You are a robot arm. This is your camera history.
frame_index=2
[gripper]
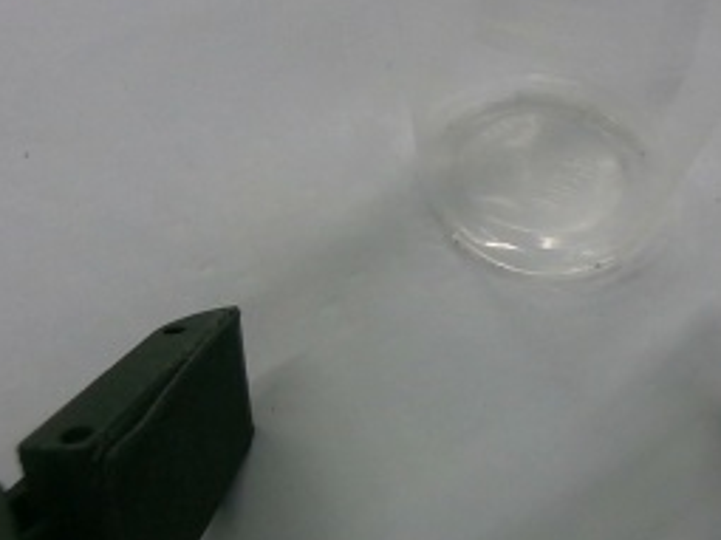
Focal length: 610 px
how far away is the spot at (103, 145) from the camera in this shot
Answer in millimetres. 140 millimetres.
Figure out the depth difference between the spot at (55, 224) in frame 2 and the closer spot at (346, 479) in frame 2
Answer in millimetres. About 32 millimetres.
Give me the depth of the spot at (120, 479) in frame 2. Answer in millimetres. The spot at (120, 479) in frame 2 sits about 62 millimetres away.
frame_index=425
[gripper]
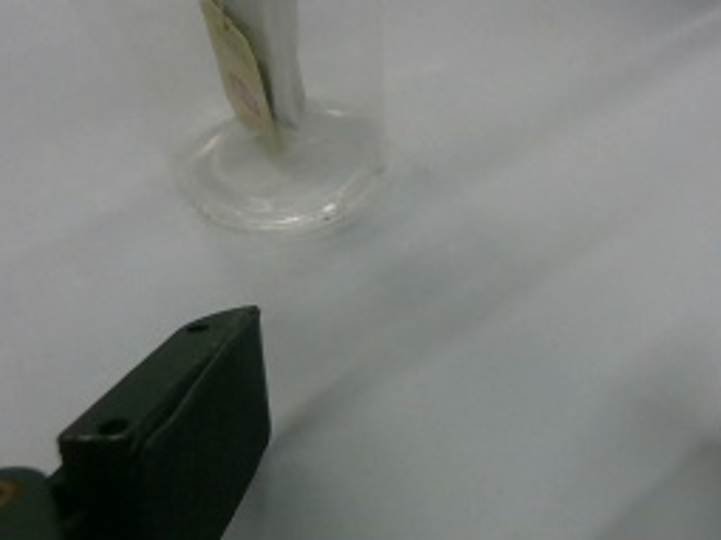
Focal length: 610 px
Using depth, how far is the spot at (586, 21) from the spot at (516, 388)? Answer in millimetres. I get 128 millimetres.
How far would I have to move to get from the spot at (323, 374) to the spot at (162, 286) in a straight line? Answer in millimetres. About 41 millimetres.
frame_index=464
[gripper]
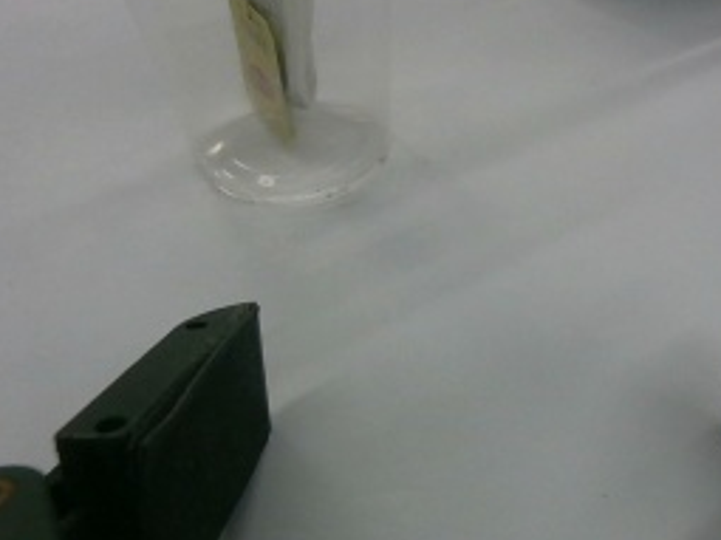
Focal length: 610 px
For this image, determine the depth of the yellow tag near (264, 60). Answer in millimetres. It's about 127 millimetres away.
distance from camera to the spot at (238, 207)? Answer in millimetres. 149 millimetres, roughly.
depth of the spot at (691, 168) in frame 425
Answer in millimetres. It's about 138 millimetres away.
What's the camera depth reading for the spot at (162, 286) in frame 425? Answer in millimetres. Somewhere near 134 millimetres.
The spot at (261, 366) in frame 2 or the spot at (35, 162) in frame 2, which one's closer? Going with the spot at (261, 366) in frame 2.
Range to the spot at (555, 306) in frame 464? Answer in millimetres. About 119 millimetres.
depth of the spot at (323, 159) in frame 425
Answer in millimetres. 152 millimetres from the camera.
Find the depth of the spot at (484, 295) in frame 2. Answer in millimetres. Depth: 112 millimetres.
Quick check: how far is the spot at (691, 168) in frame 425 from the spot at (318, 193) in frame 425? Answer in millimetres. ~89 millimetres
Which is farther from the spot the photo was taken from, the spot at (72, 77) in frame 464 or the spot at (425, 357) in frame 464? Looks like the spot at (72, 77) in frame 464.
